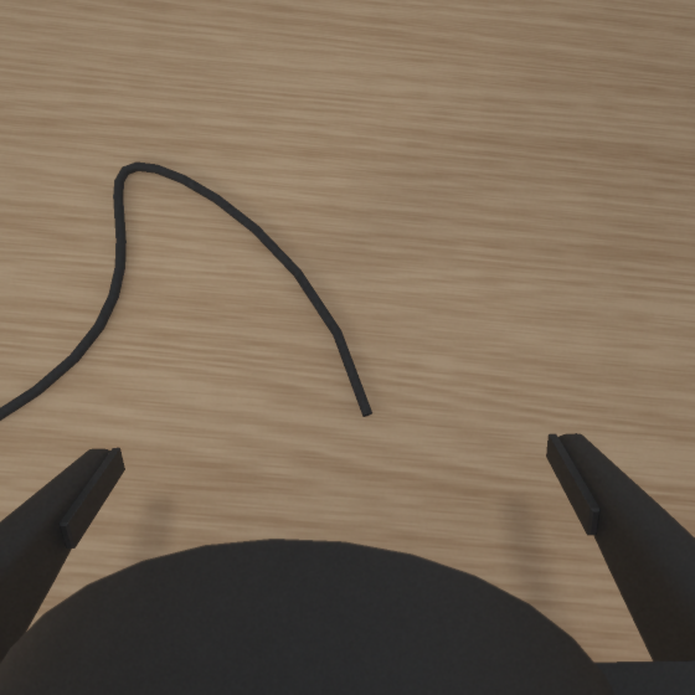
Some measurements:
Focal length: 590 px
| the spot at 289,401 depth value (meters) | 0.205 |
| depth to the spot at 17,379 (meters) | 0.202 |
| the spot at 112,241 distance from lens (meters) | 0.225 |
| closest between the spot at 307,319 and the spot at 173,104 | spot at 307,319 |
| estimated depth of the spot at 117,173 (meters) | 0.237 |
